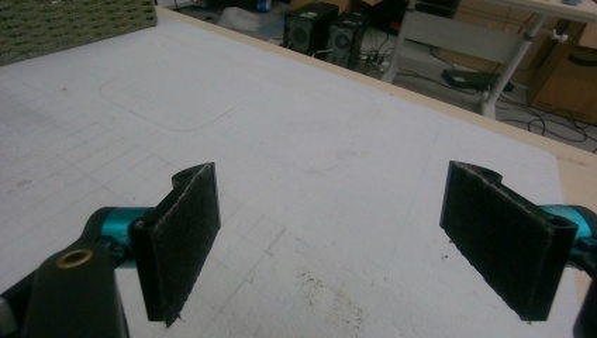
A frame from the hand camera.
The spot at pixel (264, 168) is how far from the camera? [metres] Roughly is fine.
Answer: 0.27 metres
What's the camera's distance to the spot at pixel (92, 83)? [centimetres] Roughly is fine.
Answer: 34 centimetres
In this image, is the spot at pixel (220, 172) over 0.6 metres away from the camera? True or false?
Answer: false
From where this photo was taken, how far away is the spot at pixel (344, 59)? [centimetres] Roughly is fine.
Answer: 170 centimetres
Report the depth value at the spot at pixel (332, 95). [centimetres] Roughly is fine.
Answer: 38 centimetres
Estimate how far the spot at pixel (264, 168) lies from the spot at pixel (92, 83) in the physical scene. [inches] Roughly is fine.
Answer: 9 inches
